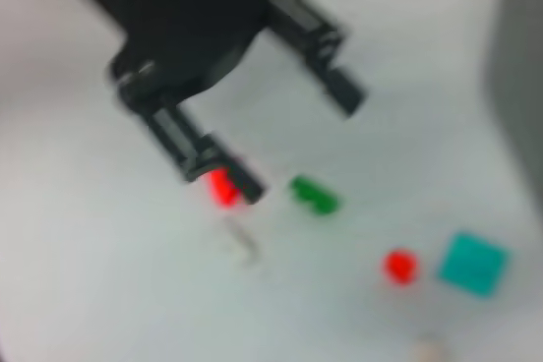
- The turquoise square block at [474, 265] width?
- about 0.034 m
